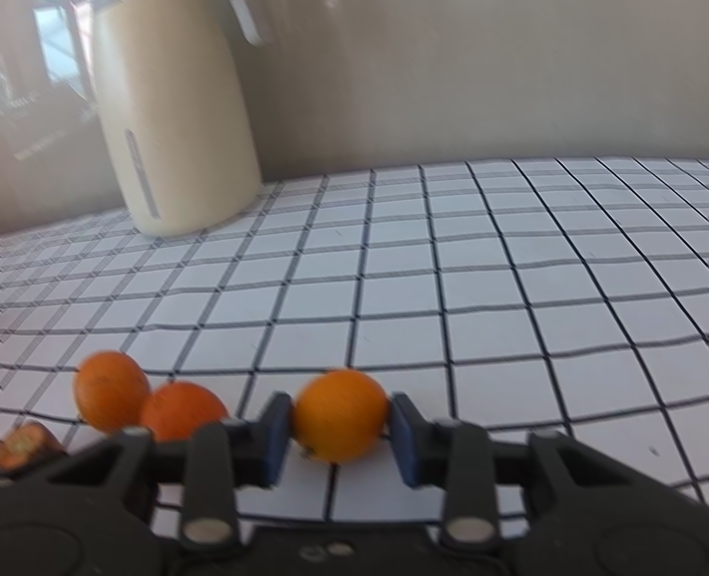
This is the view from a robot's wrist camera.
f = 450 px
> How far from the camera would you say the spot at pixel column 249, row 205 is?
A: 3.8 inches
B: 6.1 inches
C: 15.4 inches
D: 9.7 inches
C
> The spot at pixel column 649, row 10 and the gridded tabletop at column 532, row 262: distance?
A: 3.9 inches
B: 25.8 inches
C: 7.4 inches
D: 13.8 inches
D
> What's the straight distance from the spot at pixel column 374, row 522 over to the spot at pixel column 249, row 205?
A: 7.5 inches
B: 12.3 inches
B
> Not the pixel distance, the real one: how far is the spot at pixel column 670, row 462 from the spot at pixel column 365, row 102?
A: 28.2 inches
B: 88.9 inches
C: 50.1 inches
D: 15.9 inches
D
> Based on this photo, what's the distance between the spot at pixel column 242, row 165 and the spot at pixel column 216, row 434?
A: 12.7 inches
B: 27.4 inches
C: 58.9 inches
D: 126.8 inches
A
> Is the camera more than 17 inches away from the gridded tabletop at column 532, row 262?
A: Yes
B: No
B
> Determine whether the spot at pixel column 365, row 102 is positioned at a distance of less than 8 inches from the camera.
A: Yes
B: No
B
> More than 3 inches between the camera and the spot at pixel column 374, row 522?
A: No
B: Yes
B
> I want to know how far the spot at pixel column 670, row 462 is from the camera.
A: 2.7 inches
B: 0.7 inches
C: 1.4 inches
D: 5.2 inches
D
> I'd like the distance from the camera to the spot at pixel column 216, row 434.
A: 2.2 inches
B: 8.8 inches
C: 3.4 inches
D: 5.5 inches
C
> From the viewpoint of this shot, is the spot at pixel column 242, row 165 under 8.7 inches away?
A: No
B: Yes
A
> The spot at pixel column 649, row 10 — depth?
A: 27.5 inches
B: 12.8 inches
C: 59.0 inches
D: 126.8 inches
B
